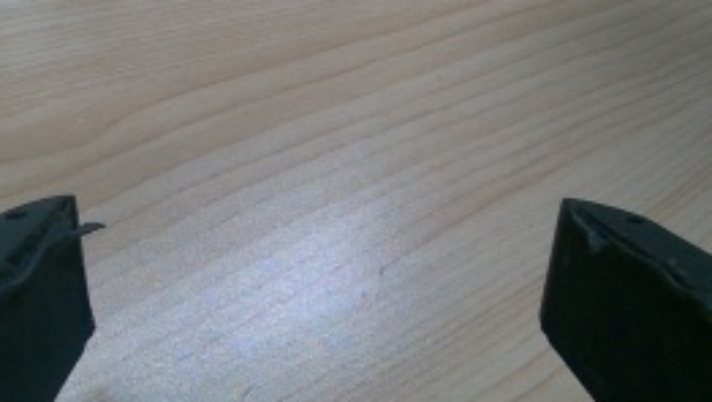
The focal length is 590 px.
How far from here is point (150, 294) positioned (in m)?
0.136

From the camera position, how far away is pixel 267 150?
6.76 inches

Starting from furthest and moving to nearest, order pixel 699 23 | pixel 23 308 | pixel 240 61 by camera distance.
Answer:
pixel 699 23 → pixel 240 61 → pixel 23 308

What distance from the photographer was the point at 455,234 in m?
0.175

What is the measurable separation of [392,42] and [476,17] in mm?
44

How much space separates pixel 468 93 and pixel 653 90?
0.084 m

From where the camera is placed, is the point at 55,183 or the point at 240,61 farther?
the point at 240,61

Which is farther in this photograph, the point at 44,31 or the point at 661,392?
the point at 44,31

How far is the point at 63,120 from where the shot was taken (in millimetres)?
156

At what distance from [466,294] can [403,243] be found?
22 millimetres

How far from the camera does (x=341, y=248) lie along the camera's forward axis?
16.0cm

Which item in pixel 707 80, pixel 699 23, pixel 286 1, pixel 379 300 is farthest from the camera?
pixel 699 23

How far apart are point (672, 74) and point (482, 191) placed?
4.81 inches

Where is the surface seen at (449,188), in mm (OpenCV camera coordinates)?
(28, -3, 185)

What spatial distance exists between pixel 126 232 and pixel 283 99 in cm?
6.8

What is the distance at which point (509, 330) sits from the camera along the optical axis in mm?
162

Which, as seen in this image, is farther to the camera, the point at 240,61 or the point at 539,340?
the point at 240,61

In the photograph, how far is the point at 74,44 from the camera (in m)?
0.172

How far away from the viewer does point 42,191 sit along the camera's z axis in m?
0.142

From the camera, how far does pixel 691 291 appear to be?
0.076 m

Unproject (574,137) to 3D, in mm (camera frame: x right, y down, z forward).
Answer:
(75, -22, 217)

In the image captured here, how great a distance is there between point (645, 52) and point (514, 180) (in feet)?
0.360

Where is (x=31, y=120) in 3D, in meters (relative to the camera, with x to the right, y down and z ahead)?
(-0.089, -0.022, 0.153)
